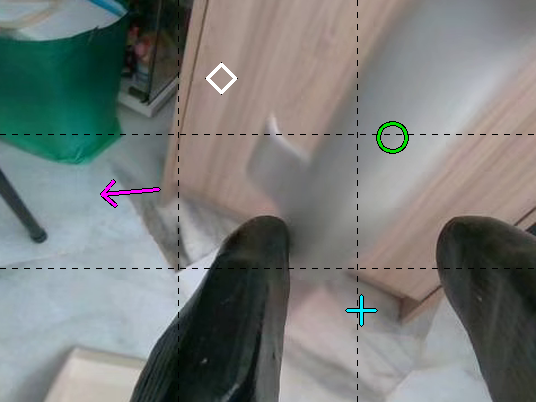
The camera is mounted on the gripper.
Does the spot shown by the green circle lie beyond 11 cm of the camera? no
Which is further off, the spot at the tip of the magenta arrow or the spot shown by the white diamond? spot at the tip of the magenta arrow
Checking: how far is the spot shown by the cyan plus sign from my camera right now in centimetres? 91.3
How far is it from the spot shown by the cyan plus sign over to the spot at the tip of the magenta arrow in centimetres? 56.3
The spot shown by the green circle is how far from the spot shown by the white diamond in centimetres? 62.9
